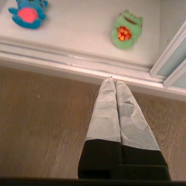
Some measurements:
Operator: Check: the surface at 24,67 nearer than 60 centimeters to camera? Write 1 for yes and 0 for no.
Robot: 0
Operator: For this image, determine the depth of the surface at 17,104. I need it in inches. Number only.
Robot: 28.6
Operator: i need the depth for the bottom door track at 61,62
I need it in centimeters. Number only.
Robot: 73.1
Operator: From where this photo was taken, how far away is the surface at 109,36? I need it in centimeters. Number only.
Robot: 78.1
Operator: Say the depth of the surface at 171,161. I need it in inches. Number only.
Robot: 26.5
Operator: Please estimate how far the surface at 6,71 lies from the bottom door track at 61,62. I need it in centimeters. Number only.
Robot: 27.2
